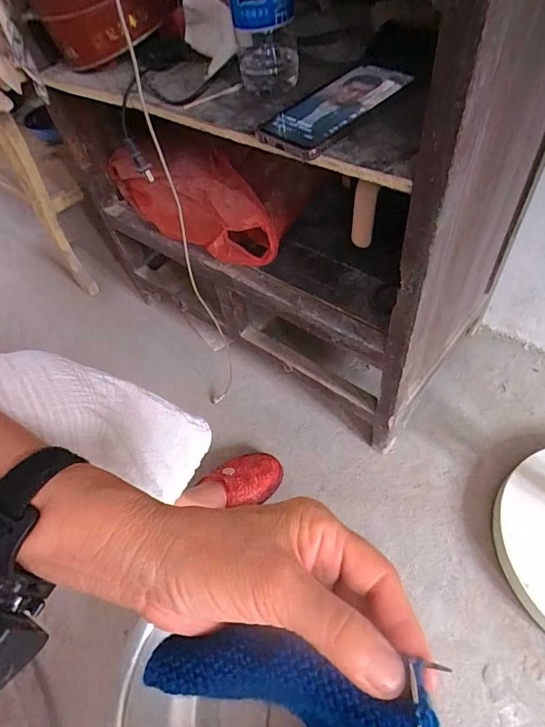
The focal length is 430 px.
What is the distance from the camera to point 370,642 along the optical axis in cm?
16.7

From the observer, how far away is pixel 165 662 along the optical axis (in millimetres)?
194

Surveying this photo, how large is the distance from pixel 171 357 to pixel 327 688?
80.7 cm

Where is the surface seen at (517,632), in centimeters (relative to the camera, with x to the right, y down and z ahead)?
(32.2, 35.4, 56.0)

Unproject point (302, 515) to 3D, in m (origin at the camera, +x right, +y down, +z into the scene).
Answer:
(0.014, 0.071, 0.198)

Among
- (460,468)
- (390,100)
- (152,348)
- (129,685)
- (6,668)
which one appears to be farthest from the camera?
(152,348)

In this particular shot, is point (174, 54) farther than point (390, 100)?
Yes

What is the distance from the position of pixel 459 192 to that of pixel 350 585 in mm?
321

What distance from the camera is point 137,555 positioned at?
0.184m

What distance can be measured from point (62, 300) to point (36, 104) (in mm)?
456

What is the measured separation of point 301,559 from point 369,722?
0.063m

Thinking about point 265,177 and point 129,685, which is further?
point 265,177

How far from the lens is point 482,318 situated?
858 millimetres

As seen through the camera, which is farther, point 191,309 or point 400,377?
point 191,309

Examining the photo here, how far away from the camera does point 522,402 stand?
767mm

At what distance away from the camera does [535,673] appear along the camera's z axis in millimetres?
534

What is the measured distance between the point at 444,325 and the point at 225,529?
1.747 feet

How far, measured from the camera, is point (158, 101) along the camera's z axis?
49.0 centimetres

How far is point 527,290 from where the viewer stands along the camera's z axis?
764 mm

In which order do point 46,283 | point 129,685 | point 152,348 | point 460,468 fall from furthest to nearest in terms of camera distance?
point 46,283 > point 152,348 > point 460,468 > point 129,685

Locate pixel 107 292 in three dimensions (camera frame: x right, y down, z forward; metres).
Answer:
(-0.411, -0.178, 1.062)

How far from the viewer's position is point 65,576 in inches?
8.06

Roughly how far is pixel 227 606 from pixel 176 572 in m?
0.025
